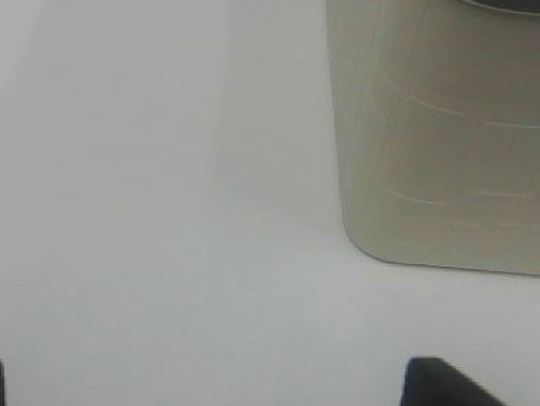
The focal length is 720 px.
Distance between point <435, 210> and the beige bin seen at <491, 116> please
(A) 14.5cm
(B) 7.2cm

B

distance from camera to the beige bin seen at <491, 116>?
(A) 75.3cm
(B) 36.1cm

B

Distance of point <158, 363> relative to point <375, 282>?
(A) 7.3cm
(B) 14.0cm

B

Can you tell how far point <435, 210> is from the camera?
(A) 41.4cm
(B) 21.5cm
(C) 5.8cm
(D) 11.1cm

A

